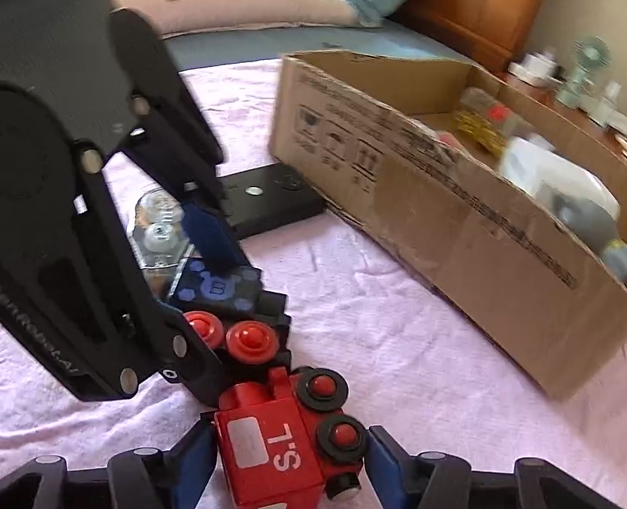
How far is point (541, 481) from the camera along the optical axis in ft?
0.237

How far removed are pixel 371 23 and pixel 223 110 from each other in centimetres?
79.6

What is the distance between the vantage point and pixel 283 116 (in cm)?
28.6

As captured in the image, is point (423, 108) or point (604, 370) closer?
point (604, 370)

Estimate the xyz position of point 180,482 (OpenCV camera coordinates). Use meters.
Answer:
(-0.030, 0.052, 0.090)

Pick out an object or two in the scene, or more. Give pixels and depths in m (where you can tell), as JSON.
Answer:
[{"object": "black car", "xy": [219, 287], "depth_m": 0.181}, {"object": "red toy engine", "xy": [270, 459], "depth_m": 0.119}, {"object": "clear packet", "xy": [159, 229]}]

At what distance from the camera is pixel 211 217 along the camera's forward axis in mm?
180

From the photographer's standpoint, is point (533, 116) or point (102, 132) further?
point (533, 116)

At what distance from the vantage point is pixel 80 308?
100 mm

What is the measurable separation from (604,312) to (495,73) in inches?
41.70

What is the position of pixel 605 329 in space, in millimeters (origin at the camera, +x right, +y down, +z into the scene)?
(131, 28, 169)

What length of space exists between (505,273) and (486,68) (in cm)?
104.7

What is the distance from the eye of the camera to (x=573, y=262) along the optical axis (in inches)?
6.87

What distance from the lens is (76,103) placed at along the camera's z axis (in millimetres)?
111

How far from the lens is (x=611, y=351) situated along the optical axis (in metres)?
0.169

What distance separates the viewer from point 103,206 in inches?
4.43

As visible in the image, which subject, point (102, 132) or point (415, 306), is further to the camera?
point (415, 306)

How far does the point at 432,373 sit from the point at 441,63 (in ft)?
0.980
